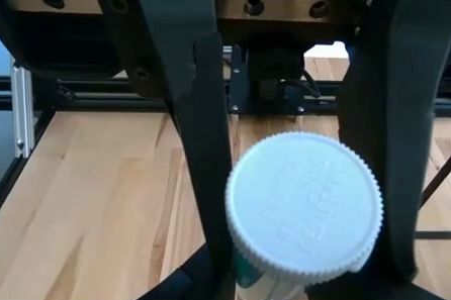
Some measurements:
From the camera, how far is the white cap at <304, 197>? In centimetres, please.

In this image, the depth of the white cap at <304, 197> is roughly 6.3 cm.

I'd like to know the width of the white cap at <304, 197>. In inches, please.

Side to side, the width of the white cap at <304, 197> is about 1.1 in.

